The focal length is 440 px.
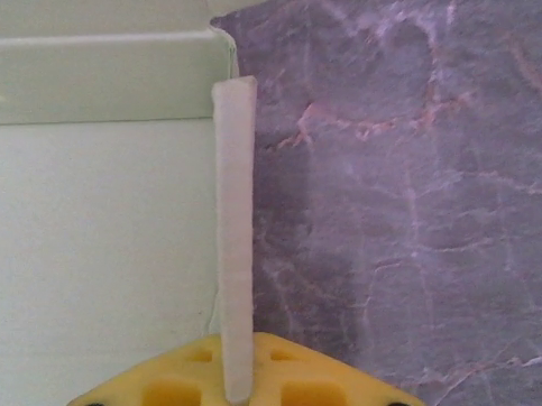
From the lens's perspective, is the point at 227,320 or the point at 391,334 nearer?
the point at 227,320

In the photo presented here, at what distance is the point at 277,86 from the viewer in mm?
108

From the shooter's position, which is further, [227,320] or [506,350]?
[506,350]

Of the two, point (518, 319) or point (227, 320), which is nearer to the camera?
point (227, 320)

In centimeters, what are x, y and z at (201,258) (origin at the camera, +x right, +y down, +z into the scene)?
(-1.8, 1.4, 11.1)

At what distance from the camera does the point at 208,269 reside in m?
0.11

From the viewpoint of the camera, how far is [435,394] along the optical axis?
0.376 ft

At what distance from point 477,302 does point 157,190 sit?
86 millimetres

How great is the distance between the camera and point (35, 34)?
10.5cm

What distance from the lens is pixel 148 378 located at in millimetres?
71

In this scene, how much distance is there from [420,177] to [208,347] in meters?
0.07

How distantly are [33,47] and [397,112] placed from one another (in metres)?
0.09

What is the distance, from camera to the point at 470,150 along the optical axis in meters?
0.11

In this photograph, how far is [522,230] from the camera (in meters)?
0.11

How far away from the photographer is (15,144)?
10.7 cm

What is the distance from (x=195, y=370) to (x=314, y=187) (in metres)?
0.05

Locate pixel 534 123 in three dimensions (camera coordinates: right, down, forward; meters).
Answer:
(0.066, -0.020, 0.112)
